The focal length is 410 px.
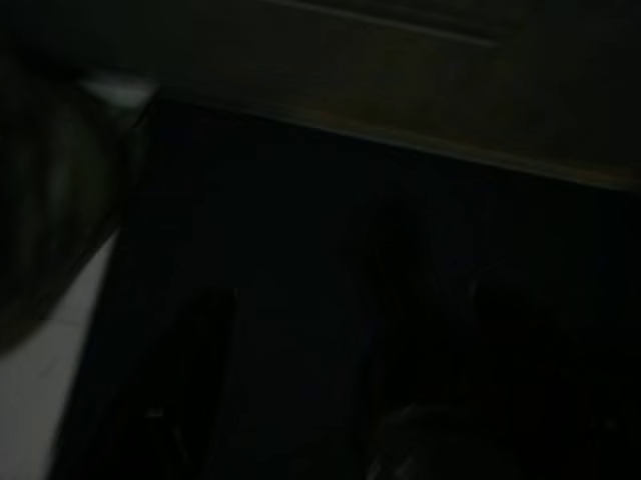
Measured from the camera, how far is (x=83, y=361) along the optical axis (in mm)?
623

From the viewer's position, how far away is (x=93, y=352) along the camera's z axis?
62.4 cm

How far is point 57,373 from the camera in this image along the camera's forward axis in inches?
24.53

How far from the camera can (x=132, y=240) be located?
0.65m

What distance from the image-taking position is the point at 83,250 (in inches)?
24.71

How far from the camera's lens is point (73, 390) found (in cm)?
61.9

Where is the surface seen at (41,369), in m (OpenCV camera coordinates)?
(-0.434, 0.201, 0.623)

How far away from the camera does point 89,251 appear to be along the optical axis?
0.63m

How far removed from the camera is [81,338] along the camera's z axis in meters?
0.63

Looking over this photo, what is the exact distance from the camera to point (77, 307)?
0.64 meters
